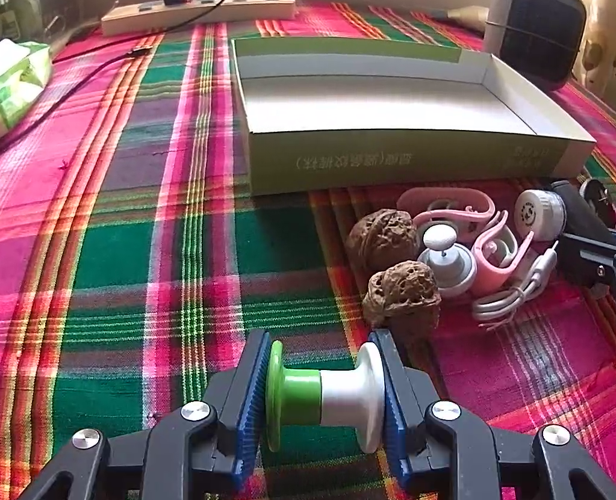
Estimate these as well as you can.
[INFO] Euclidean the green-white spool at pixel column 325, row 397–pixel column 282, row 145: 11 cm
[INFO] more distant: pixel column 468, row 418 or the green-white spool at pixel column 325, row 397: the green-white spool at pixel column 325, row 397
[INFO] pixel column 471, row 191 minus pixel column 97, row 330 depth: 4 cm
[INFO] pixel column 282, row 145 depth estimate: 16 cm
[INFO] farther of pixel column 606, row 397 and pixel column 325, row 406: pixel column 606, row 397
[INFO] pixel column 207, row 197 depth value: 18 cm
